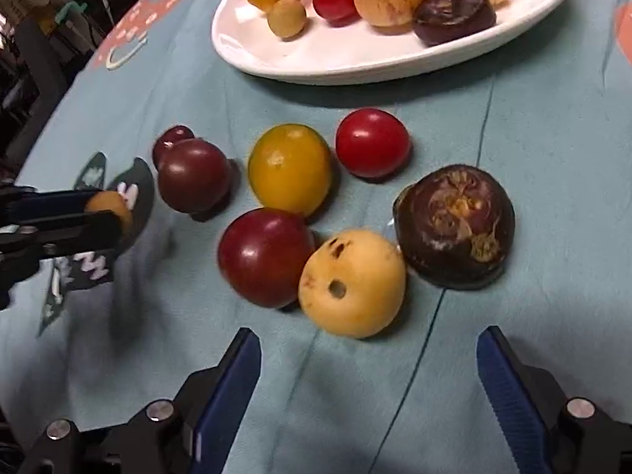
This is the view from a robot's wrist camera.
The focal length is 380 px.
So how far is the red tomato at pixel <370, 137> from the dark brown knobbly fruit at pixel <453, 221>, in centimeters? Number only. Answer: 5.1
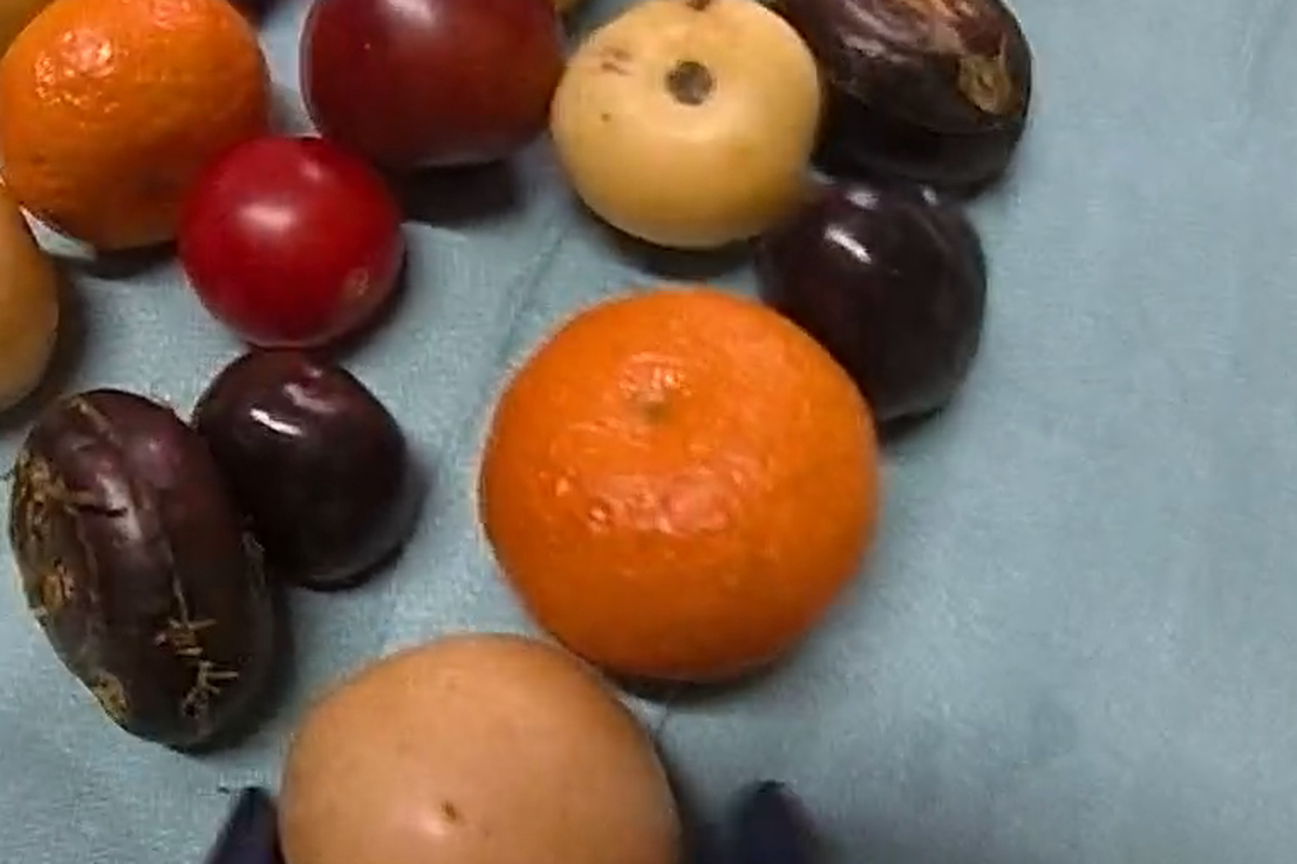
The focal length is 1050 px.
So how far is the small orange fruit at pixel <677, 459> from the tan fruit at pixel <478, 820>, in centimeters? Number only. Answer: 4.0
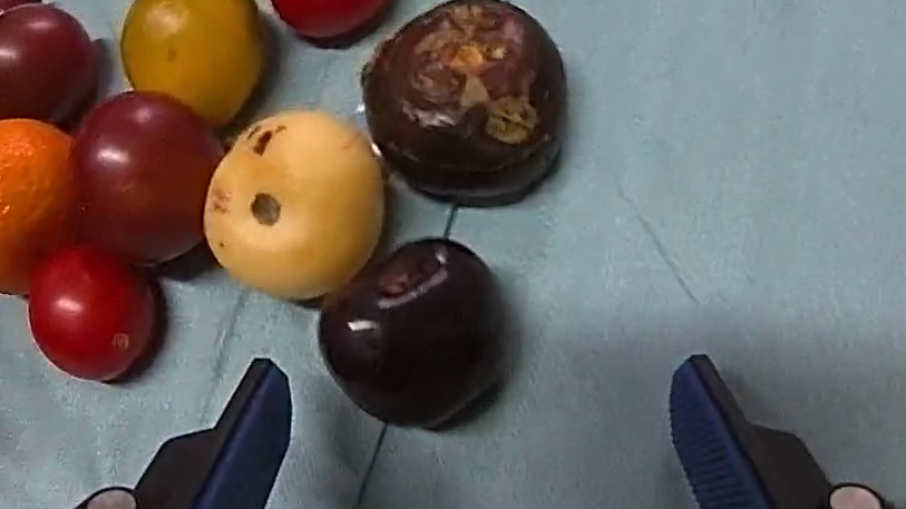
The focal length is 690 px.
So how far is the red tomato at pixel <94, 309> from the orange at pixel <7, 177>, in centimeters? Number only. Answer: 4.0
